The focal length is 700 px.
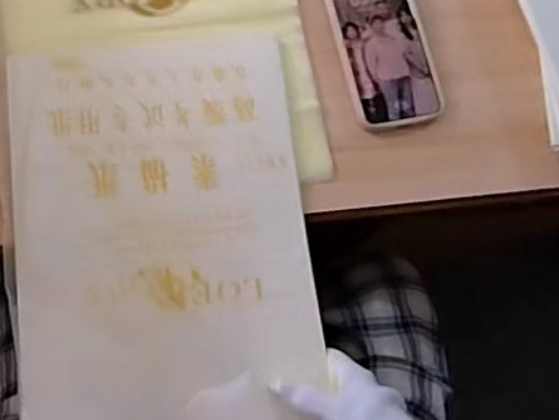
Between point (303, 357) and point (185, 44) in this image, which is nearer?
point (303, 357)

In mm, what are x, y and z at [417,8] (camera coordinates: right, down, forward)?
(132, -197, 735)

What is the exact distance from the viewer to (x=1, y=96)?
0.64m

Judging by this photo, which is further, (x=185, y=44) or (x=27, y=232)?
(x=185, y=44)

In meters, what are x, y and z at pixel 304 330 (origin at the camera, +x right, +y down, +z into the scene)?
(0.021, 0.105, 0.617)

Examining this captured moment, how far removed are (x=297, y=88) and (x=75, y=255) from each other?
0.863 ft

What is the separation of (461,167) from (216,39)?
262 mm

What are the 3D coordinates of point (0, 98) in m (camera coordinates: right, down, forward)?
(-0.263, -0.106, 0.639)

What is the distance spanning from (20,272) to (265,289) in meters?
0.22

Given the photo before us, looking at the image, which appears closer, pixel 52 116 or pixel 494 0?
pixel 52 116

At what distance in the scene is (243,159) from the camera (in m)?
0.66

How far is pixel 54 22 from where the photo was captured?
0.67 m

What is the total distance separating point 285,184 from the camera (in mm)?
659

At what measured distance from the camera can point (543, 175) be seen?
696mm

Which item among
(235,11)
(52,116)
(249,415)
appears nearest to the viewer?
(249,415)

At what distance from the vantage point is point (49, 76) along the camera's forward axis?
0.65 meters

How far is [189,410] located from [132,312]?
0.09 metres

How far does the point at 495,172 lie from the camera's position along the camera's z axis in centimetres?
70.0

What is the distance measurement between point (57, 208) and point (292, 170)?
218 mm

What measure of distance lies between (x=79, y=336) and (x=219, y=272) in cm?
13.9

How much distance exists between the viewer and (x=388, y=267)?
0.80 meters

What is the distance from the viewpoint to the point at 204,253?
0.63 m

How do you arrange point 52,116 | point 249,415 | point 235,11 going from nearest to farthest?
point 249,415
point 52,116
point 235,11
